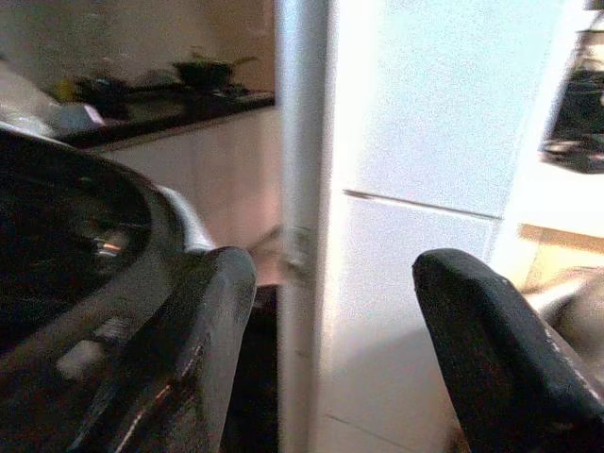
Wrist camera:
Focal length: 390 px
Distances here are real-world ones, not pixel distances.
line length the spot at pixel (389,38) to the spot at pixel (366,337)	25.0 centimetres
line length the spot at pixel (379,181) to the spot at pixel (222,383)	23.6 centimetres
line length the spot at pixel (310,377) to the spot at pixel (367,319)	13.6 centimetres
